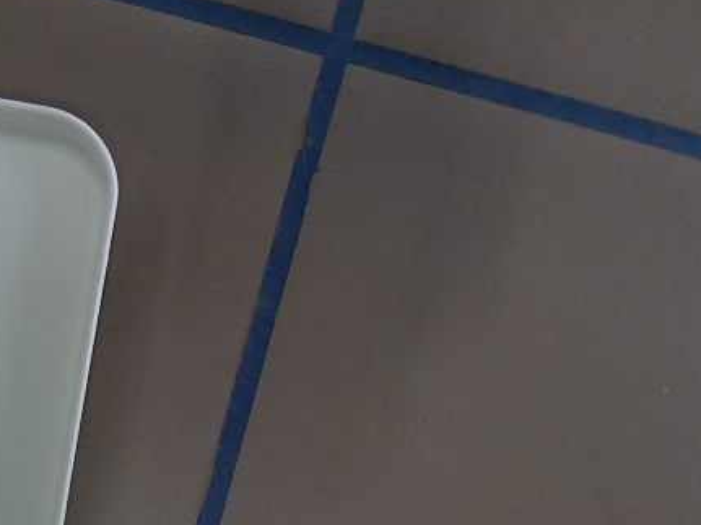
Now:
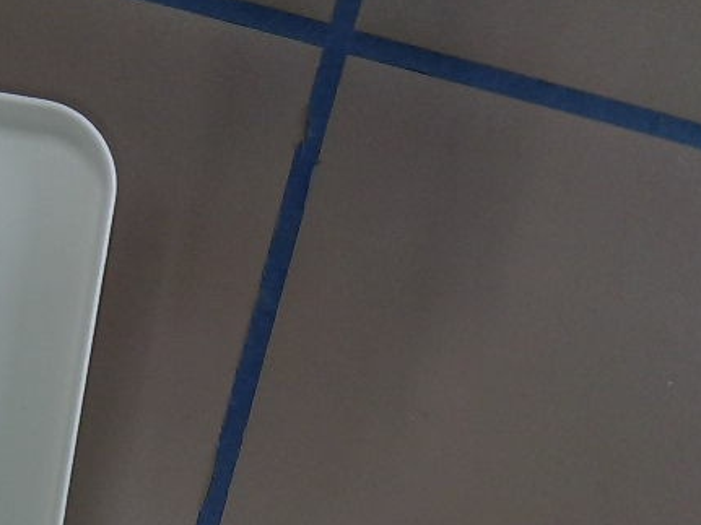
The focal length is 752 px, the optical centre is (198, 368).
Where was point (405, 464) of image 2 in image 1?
[403, 469]
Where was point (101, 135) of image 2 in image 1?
[103, 142]
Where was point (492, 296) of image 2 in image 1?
[489, 303]
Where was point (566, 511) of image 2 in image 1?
[561, 516]
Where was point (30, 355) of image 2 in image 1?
[30, 359]
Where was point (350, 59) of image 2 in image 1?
[350, 67]
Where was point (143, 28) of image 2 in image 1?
[145, 35]
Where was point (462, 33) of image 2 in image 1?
[461, 42]
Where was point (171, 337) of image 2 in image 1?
[171, 342]
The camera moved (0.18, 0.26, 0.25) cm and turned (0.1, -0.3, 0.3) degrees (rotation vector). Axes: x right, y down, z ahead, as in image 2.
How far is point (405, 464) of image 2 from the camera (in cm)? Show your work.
Match in image 1: (403, 469)
Lens distortion: small
Without the rotation = (403, 469) rotated by (-0.1, 0.3, -0.3) degrees = (408, 469)
Parallax in y = 469 - 464 = 5 px, too small to triangulate
Depth ≈ 32.8 cm
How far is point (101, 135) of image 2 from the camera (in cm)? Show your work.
Match in image 1: (103, 142)
Lens distortion: small
Without the rotation = (103, 142) rotated by (-0.1, 0.3, -0.3) degrees = (106, 144)
Parallax in y = 144 - 135 = 9 px, too small to triangulate
Depth ≈ 31.6 cm
